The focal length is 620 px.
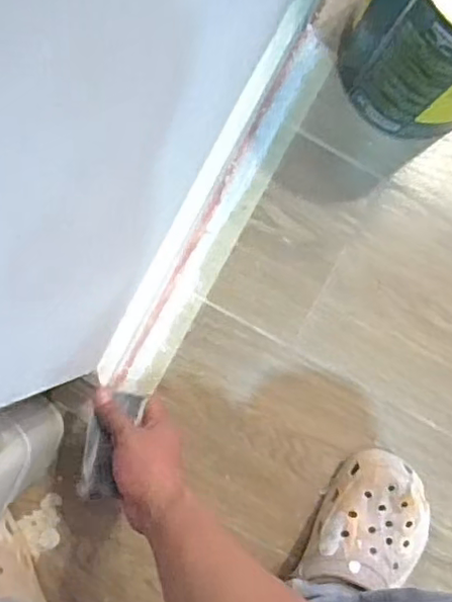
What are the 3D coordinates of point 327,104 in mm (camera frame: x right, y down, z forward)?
(103, -199, 694)

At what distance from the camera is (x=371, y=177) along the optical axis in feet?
2.31

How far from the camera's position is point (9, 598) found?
21.49 inches

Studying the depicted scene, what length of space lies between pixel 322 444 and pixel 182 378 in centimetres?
16.9

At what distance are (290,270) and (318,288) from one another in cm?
3.6

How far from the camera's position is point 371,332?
0.69 meters

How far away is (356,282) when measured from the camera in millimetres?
688

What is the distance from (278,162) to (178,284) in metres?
0.17

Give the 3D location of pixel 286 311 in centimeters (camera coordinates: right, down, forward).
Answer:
(6.3, 1.5, 67.5)

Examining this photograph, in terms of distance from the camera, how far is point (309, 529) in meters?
0.66

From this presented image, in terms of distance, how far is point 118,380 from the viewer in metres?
0.65

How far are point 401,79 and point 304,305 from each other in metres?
0.23

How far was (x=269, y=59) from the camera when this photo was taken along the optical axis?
617mm

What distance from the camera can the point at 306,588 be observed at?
58.1 cm

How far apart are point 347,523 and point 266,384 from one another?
16.6cm

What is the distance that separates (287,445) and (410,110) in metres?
0.35

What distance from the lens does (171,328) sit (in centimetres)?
66.5

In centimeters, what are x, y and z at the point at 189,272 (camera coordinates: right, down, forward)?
(-4.0, -2.6, 67.1)
